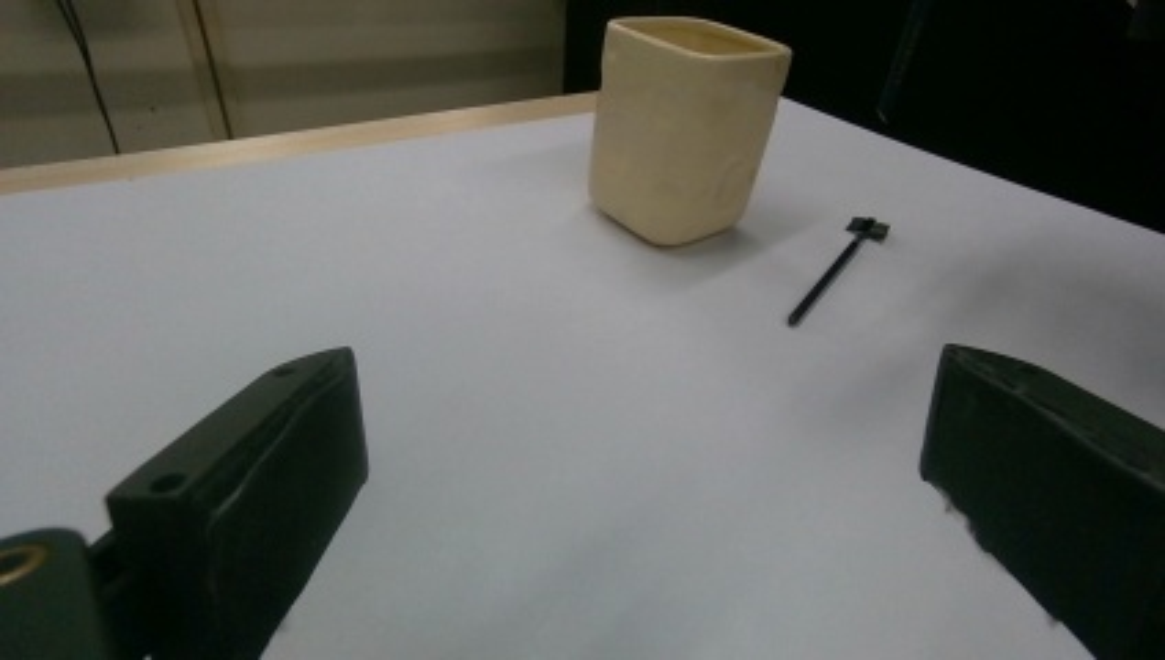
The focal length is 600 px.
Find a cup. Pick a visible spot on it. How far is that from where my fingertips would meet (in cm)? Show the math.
Where the fingertips would meet: pixel (634, 369), depth: about 11.4 cm
Cup: pixel (685, 130), depth: about 30.7 cm
Forward = object depth - fingertip depth = 30.7 - 11.4 = 19.3 cm
Right of the fingertips: about 4.3 cm
Down from the fingertips: about -11.0 cm
Total distance = sqrt(forward^2 + right^2 + down^2) = sqrt(19.3^2 + 4.3^2 + (-11.0)^2) = 22.6 cm
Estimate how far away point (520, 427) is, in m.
0.230
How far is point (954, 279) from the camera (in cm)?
36.8
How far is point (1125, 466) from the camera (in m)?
0.061
